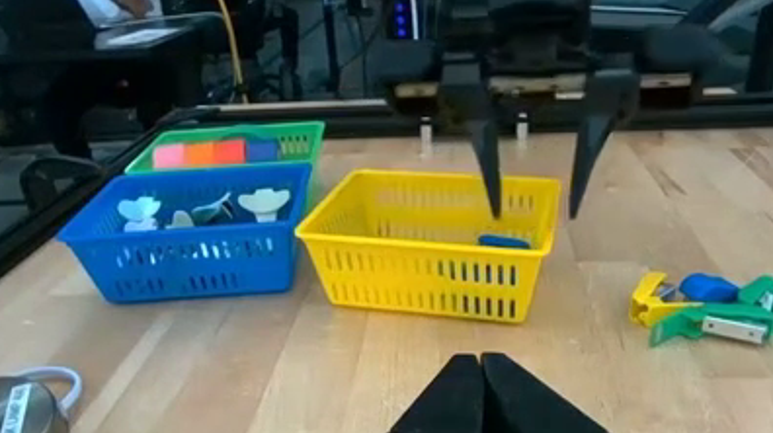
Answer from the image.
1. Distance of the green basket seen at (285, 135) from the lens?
58.6 centimeters
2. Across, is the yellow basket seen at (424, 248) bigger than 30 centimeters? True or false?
false
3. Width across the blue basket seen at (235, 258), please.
14.3 centimeters
